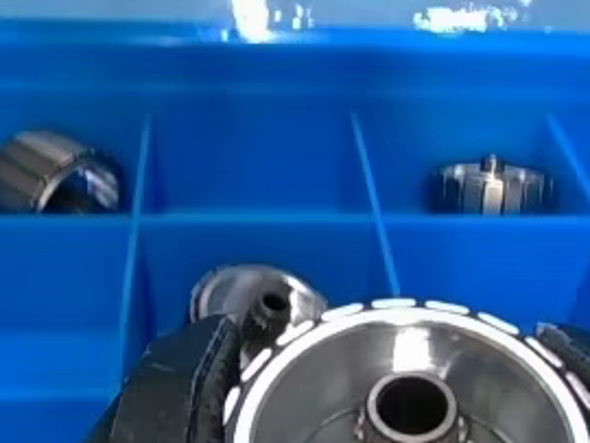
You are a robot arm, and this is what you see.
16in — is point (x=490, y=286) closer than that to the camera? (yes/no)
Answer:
Yes
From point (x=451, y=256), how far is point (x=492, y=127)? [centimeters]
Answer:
4.9cm
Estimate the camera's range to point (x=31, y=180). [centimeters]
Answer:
19.6cm
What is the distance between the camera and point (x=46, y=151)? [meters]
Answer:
0.200m
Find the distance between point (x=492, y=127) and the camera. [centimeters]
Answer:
22.5cm
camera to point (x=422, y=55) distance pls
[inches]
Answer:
8.4in
